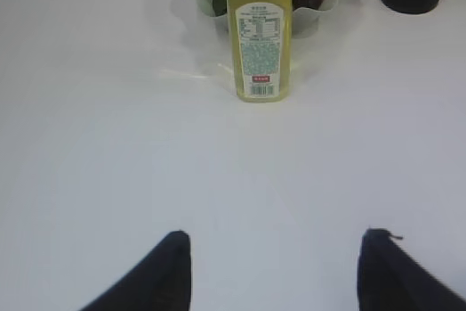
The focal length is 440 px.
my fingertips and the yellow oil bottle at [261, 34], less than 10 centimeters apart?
No
